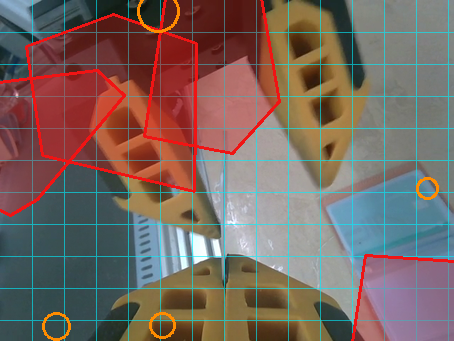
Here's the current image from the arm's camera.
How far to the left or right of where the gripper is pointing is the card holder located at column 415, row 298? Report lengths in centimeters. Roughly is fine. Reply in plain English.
It comes to 16 cm to the right.
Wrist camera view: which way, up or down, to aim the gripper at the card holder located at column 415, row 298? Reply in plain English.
Should be down.
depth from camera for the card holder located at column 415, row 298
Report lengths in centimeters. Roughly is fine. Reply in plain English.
It's 24 cm away.
